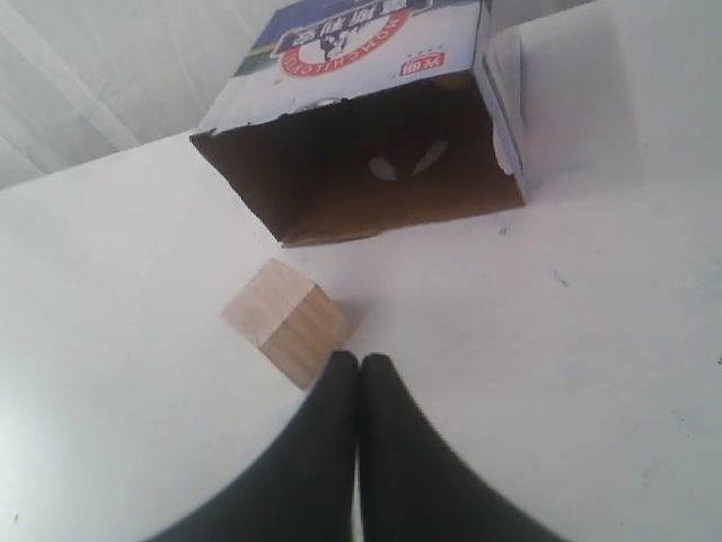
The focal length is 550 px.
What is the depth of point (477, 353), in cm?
36.9
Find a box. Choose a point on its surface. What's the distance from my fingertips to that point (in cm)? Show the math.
Where the fingertips would meet: pixel (356, 395), depth ≈ 12.0 cm
Box: pixel (367, 119), depth ≈ 61.5 cm
Forward = object depth - fingertip depth = 61.5 - 12.0 = 49.5 cm
Right of the fingertips ≈ 0.9 cm
Down from the fingertips ≈ -17.4 cm
Total distance = √(forward² + right² + down²) = √(49.5² + 0.9² + (-17.4)²) = 52.5 cm
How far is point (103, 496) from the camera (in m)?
0.433
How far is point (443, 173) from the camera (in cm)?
49.9
